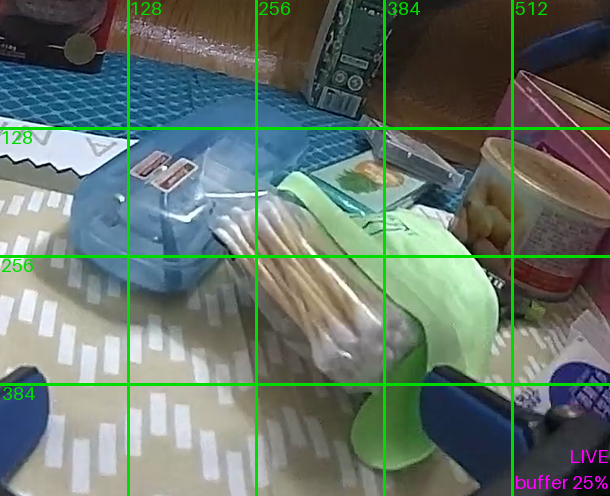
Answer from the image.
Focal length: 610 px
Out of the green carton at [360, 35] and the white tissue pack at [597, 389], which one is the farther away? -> The green carton.
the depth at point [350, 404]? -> 19.2 centimetres.
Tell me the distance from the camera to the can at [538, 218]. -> 28.5 centimetres.
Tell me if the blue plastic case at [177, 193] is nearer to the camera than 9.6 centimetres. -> No.
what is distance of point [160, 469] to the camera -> 14.4 centimetres.
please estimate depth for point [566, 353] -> 26.3 centimetres.
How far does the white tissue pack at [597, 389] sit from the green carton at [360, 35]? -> 31.0 centimetres.
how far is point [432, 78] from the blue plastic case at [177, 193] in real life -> 39.0 centimetres.
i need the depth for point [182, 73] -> 40.1 centimetres.
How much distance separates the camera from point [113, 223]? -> 18.9 centimetres.
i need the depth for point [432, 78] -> 52.9 centimetres.
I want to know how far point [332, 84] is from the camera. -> 45.2 centimetres.
